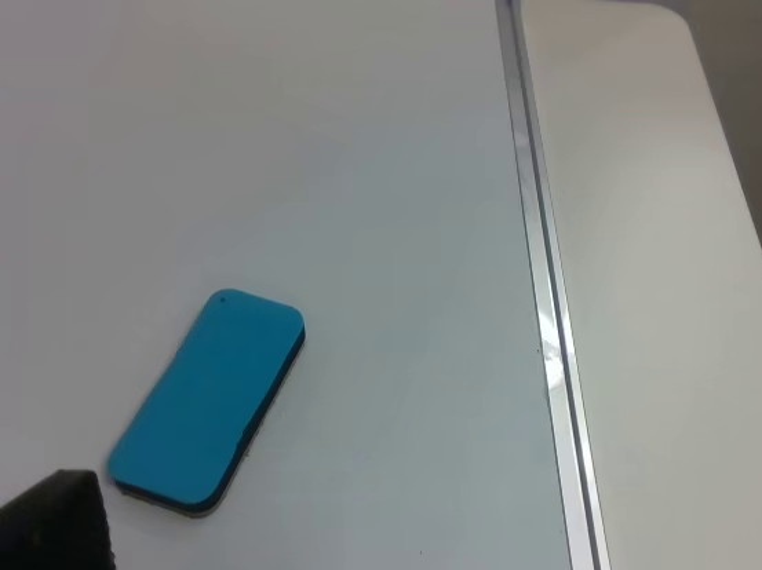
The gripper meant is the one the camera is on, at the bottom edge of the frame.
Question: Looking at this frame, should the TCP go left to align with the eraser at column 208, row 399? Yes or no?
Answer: Yes

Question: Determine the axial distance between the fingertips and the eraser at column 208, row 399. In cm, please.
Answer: 23.9

